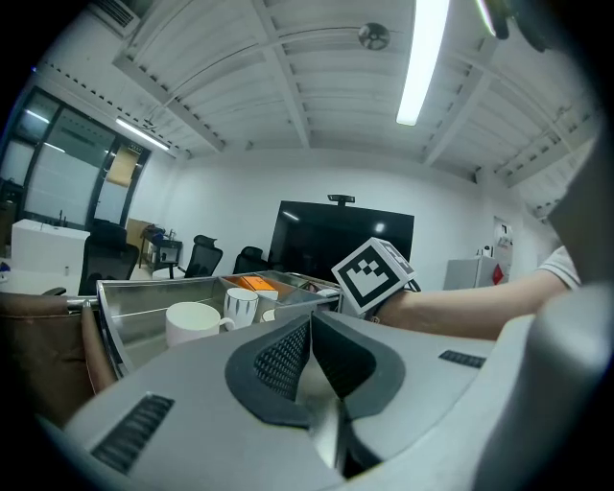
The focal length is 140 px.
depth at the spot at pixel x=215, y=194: 7 feet
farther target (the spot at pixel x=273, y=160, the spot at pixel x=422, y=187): the spot at pixel x=273, y=160
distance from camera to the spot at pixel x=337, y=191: 6 feet
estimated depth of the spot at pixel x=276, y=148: 7 feet
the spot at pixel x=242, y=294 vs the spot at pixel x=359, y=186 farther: the spot at pixel x=359, y=186
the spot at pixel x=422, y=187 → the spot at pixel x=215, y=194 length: 10 feet
